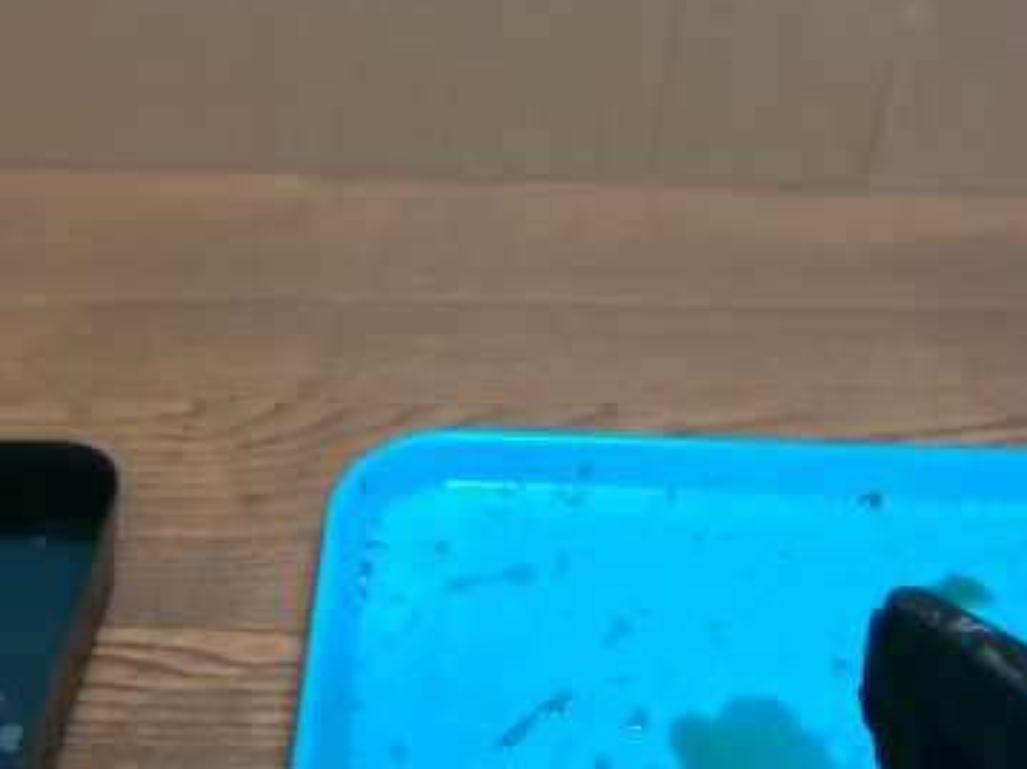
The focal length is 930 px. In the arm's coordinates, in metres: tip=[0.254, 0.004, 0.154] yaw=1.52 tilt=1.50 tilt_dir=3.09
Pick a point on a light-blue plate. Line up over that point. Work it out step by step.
Light-blue plate: at (599, 596)
Going straight down, the gripper lands: below the image
Gap right in the image ≈ 0.069 m
Gap up in the image ≈ 0.151 m
Image right, in the arm's axes = (cos(yaw), sin(yaw)) = (cos(1.52), sin(1.52)) = (0.051, 0.999)
Image up, in the arm's axes = (-sin(yaw), cos(yaw)) = (-0.999, 0.051)
Move = gap right × image right + gap up × image up = 0.069 × (0.051, 0.999) + 0.151 × (-0.999, 0.051) = (-0.147, 0.077) m
New position = tip + move = (0.254, 0.004) + (-0.147, 0.077) = (0.107, 0.081) m
Length of the move = √((-0.147)² + 0.077²) = 0.166 m
Lined up already (within 0.02 m)? 0.166 ≥ 0.02, so no
